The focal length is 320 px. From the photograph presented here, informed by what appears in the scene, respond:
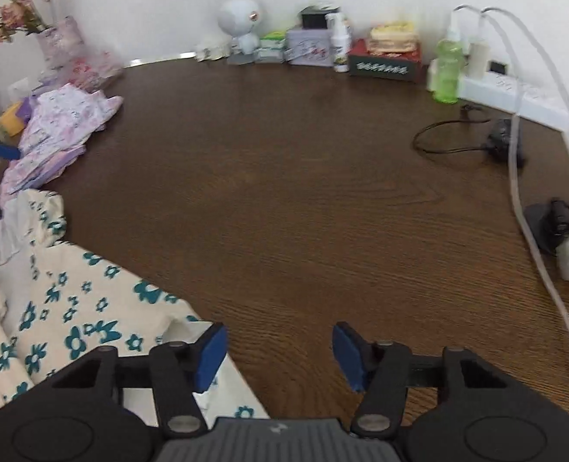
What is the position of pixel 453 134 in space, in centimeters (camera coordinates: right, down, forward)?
(18.9, -11.1, 31.6)

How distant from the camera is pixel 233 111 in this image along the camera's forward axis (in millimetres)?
414

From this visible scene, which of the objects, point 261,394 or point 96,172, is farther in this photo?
point 96,172

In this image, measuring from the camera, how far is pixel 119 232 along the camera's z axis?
0.295m

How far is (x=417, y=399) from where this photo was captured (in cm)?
15.6

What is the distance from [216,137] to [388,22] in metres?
0.349

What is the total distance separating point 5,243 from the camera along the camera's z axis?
0.319 m

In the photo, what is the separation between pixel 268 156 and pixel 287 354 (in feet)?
0.688

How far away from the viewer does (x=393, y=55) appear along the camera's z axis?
0.406m

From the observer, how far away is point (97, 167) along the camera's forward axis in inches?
15.59

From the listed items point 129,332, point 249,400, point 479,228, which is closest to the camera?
point 249,400

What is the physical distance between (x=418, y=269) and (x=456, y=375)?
160 millimetres

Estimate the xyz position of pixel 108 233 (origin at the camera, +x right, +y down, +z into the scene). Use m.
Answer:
(-0.180, 0.000, 0.297)

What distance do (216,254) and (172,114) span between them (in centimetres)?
30.2

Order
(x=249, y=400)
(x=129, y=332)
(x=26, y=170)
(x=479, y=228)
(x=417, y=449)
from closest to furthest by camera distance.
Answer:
1. (x=417, y=449)
2. (x=249, y=400)
3. (x=129, y=332)
4. (x=479, y=228)
5. (x=26, y=170)

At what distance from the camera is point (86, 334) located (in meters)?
0.213

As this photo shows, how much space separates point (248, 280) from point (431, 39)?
0.476 meters

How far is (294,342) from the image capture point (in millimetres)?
198

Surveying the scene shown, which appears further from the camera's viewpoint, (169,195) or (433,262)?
(169,195)

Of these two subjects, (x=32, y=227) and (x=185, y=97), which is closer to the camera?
(x=32, y=227)

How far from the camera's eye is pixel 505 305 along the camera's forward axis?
0.607 ft

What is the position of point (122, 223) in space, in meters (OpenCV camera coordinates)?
(-0.167, -0.010, 0.303)

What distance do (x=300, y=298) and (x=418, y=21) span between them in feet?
1.560
